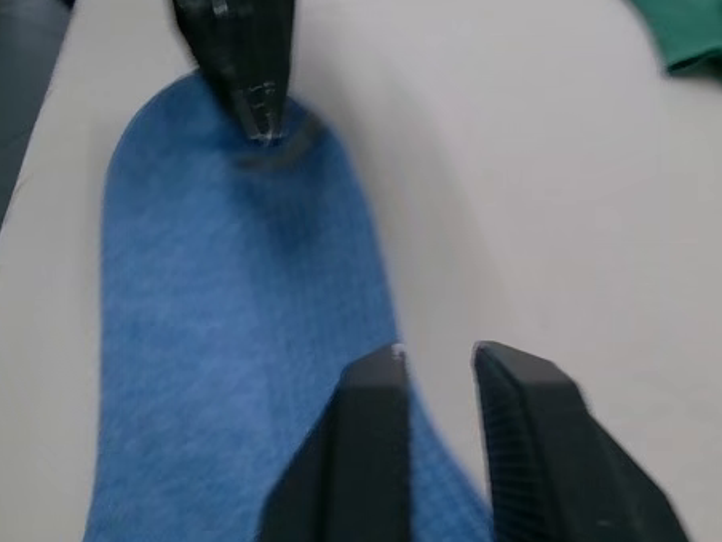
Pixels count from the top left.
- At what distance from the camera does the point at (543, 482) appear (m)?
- 0.064 m.
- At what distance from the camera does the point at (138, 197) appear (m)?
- 0.203 m.
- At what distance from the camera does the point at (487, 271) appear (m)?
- 0.195 m.
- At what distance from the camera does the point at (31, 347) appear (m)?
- 0.169 m.
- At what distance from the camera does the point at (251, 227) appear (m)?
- 0.195 m.
